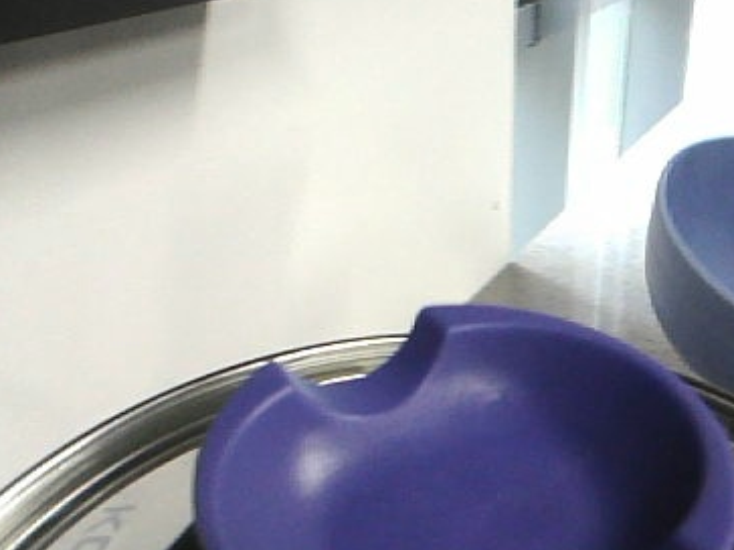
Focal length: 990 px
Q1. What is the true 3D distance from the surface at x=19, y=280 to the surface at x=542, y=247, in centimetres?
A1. 58.8 cm.

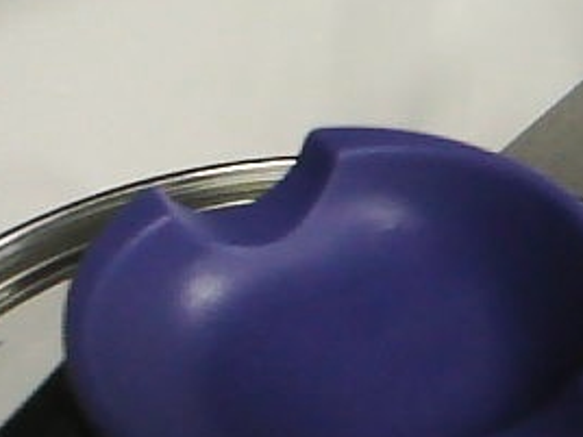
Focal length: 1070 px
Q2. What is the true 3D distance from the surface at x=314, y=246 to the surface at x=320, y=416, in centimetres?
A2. 2.3 cm.

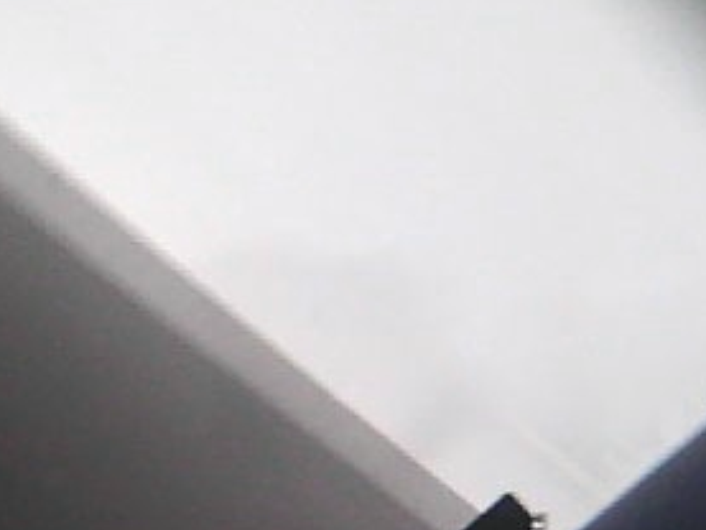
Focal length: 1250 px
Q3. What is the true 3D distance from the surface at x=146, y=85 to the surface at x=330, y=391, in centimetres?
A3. 19.1 cm.

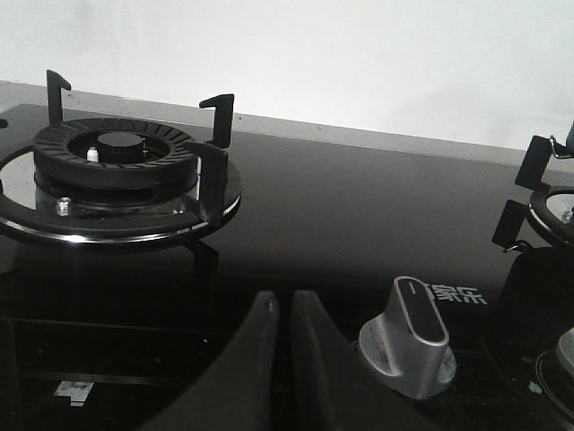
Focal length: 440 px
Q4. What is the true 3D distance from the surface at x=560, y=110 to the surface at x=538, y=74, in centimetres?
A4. 6.5 cm.

